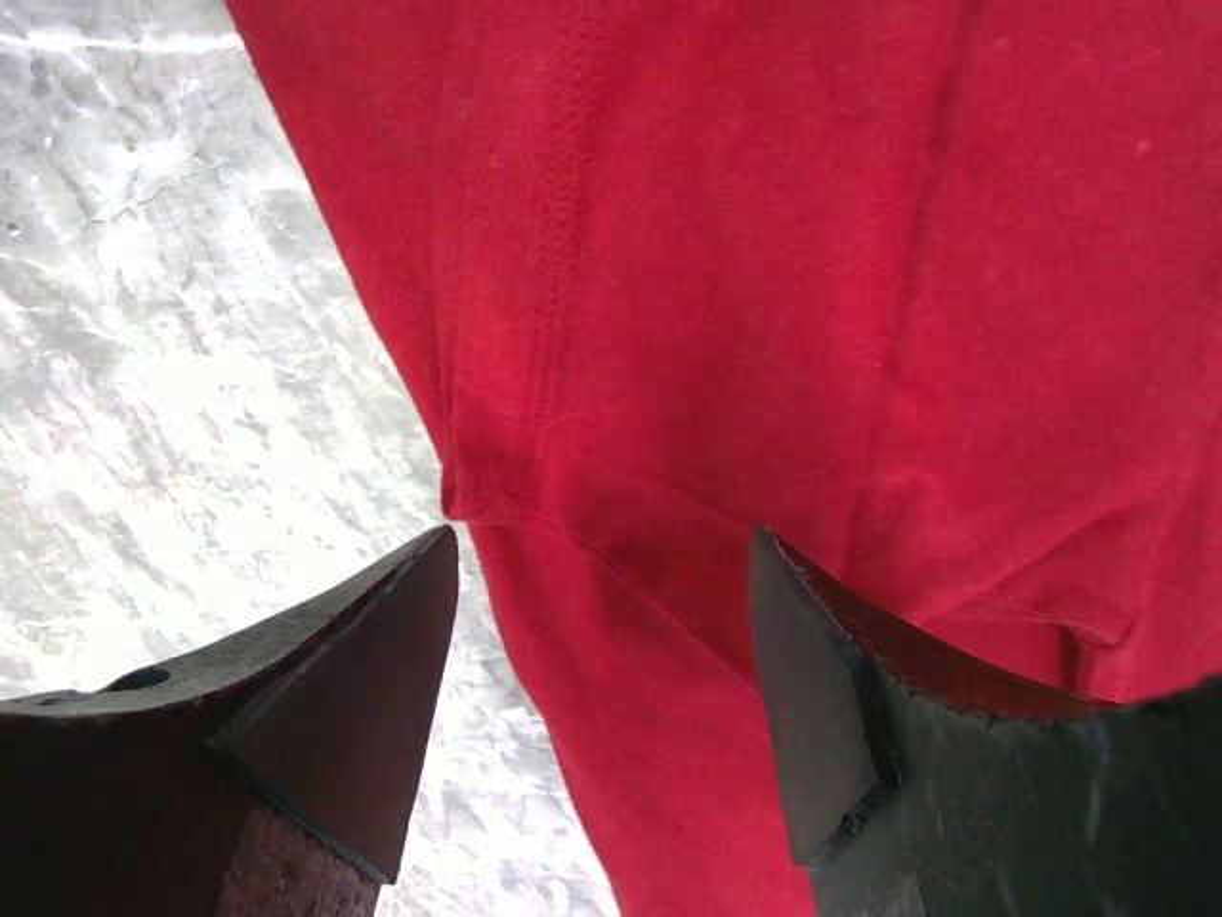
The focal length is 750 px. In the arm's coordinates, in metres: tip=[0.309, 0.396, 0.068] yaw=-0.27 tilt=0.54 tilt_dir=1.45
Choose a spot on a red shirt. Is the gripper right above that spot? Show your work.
Red shirt: at (854, 276)
Going straight down, the gripper lands at: (620, 479)
Offset right in the image: about 0.048 m
Offset up in the image: about 0.052 m
Image right, in the arm's axes = (cos(yaw), sin(yaw)) = (cos(-0.27), sin(-0.27)) = (0.964, -0.267)
Image up, in the arm's axes = (-sin(yaw), cos(yaw)) = (0.267, 0.964)
Move = offset right * image right + offset up * image up = 0.048 * (0.964, -0.267) + 0.052 * (0.267, 0.964) = (0.060, 0.037) m
Goal = tip + move = (0.309, 0.396) + (0.060, 0.037) = (0.369, 0.433) m
Distance to move = sqrt(0.060^2 + 0.037^2) = 0.070 m
Lined up (within 0.02 m)? 0.070 >= 0.02, so no
